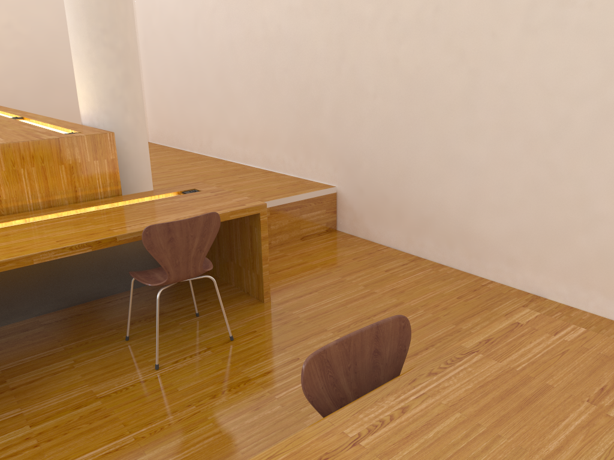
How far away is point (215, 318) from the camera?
2967 millimetres

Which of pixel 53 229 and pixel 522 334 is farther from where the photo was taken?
pixel 53 229

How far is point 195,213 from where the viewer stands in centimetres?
281

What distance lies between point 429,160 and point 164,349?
2.10 meters

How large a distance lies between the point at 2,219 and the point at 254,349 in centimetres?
148

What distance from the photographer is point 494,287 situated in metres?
3.30

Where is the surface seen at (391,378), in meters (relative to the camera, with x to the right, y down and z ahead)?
(0.23, 0.41, 1.46)

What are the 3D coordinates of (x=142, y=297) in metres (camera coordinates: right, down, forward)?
(-1.01, 0.42, 3.25)

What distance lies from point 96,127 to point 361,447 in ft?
10.2

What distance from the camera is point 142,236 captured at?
2306mm

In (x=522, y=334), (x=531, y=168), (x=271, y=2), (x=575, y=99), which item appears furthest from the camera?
(x=271, y=2)

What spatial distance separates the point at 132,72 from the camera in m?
3.57

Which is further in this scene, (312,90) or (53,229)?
(312,90)

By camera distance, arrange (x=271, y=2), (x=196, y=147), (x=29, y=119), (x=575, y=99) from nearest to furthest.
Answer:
(x=575, y=99) < (x=29, y=119) < (x=271, y=2) < (x=196, y=147)

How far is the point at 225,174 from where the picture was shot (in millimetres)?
4924

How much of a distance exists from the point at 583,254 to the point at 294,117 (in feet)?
8.53

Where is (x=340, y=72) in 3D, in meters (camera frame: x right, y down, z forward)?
(0.26, -1.21, 4.08)

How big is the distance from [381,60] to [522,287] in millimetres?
1805

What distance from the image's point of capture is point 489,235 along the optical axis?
132 inches

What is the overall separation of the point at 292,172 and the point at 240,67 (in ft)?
3.90

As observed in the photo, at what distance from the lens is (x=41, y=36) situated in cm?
600

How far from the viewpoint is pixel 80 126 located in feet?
11.4

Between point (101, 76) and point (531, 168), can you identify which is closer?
point (531, 168)
